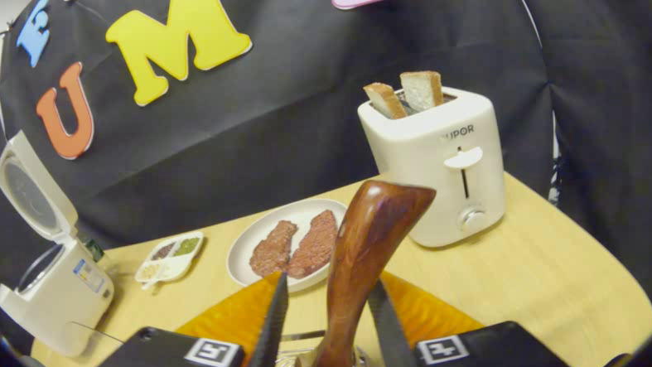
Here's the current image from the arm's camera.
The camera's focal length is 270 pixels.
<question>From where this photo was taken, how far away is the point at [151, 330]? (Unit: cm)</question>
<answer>About 6.4 cm.</answer>
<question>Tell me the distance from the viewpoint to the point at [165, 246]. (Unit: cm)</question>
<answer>About 49.9 cm.</answer>
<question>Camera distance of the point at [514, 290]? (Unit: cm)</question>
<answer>About 18.3 cm.</answer>
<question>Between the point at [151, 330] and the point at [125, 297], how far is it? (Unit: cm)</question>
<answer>About 48.6 cm.</answer>
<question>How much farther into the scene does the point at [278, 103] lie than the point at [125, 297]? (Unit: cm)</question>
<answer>About 20.8 cm.</answer>
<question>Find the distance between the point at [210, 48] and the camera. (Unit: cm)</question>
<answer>About 49.7 cm.</answer>
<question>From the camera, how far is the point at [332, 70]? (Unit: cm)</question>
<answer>About 54.3 cm.</answer>
